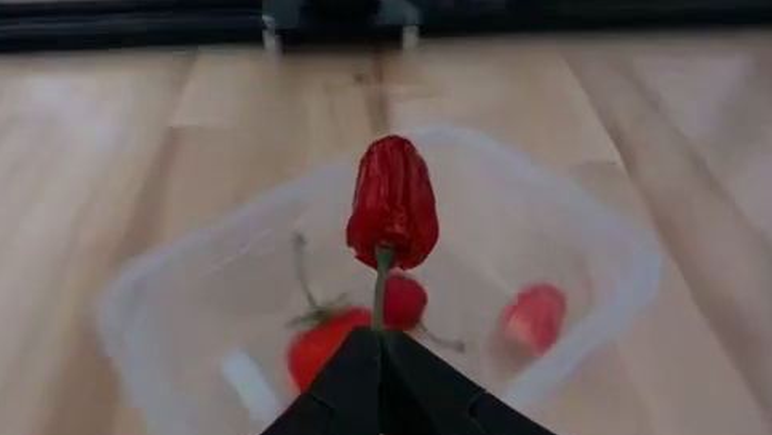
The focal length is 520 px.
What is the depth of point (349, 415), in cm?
6.8
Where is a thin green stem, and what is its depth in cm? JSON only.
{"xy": [384, 253], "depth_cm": 11.5}
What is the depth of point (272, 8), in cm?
41.0
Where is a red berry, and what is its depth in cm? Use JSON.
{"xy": [314, 347], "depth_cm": 17.9}
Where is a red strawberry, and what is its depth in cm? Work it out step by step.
Location: (534, 315)
Edge pixels: (519, 346), (552, 284)
Span in pixels = sqrt((552 - 519)**2 + (346 - 284)**2) = 70 px
Real span ~ 2.9 cm
Depth = focal length * real span / span in pixels = 520 * 2.9 / 70 = 21.5 cm
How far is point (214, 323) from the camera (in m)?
0.231
